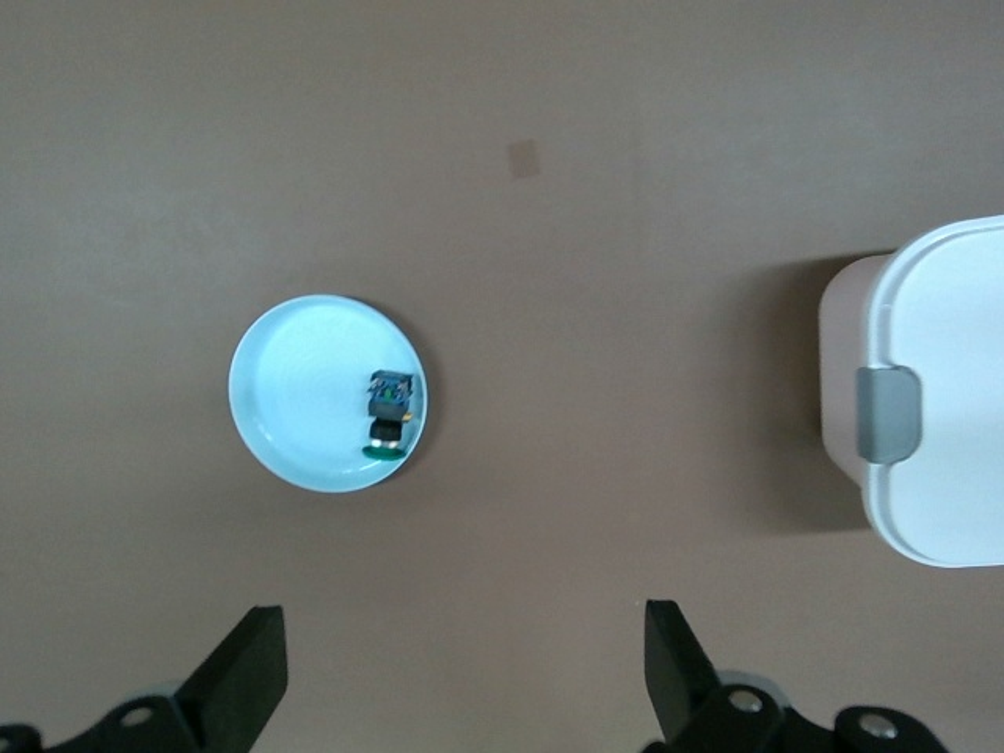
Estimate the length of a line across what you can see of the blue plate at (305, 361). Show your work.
Real span ≈ 18.4 cm
Opposite edges: (327, 295), (327, 491)
Span in the image = 491 - 295 = 196 px
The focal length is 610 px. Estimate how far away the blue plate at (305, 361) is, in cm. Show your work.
Depth = focal length · real span / span in the image = 610 · 18.4 / 196 = 57.3 cm
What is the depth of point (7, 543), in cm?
62.3
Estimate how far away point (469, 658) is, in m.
0.618
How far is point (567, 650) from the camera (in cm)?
61.0
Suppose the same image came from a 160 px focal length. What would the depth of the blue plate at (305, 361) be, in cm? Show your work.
Depth = focal length · real span / span in the image = 160 · 18.4 / 196 = 15.0 cm
